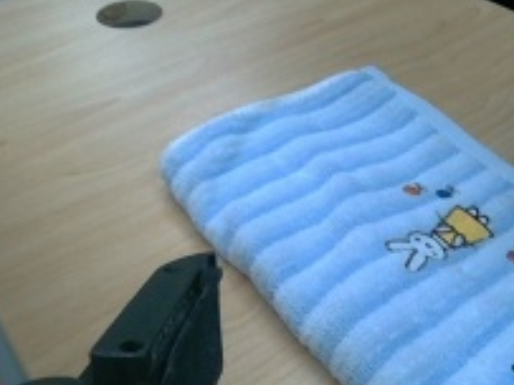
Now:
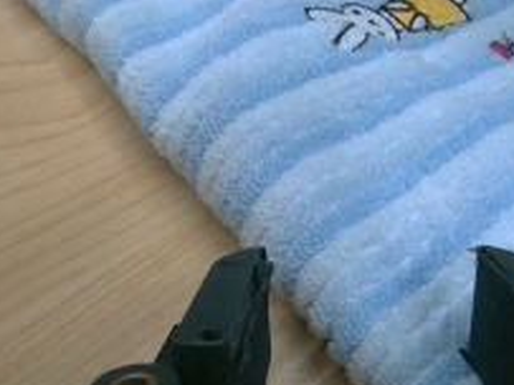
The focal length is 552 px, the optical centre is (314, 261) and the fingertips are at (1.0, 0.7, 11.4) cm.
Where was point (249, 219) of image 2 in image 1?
out of view
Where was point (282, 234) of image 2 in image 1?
out of view
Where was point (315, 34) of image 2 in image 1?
[394, 262]
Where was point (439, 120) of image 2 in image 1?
[476, 317]
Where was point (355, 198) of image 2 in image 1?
[429, 376]
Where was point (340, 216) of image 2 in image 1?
out of view
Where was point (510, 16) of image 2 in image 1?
out of view
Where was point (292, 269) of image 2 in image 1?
out of view
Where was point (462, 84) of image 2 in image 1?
[489, 288]
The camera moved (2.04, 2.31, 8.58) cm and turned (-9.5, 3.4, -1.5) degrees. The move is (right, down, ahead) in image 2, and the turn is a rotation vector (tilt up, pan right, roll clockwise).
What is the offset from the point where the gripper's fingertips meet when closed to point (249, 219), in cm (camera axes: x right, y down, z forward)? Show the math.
Match in image 1: out of view, so can't triangulate
Depth ≈ 12.4 cm
Right of the camera = (x - centre x) * depth / focal length = (249 - 314) * 12.4 / 552 = -1.5 cm
Down from the camera = (y - centre y) * depth / focal length = (219 - 261) * 12.4 / 552 = -0.9 cm
From the fingertips = (right, down, depth) - fingertips = (-1.5, -0.9, 12.4) - (1.0, 0.7, 11.4) = (-2.5, -1.6, 1.0) cm
Between the fingers? no
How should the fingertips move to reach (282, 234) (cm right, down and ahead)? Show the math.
Match in image 1: out of view, so can't triangulate
Depth ≈ 12.0 cm
Right of the camera = (x - centre x) * depth / focal length = (282 - 314) * 12.0 / 552 = -0.7 cm
Down from the camera = (y - centre y) * depth / focal length = (234 - 261) * 12.0 / 552 = -0.6 cm
From the fingertips = (right, down, depth) - fingertips = (-0.7, -0.6, 12.0) - (1.0, 0.7, 11.4) = (-1.7, -1.3, 0.6) cm
Between the fingers? maybe
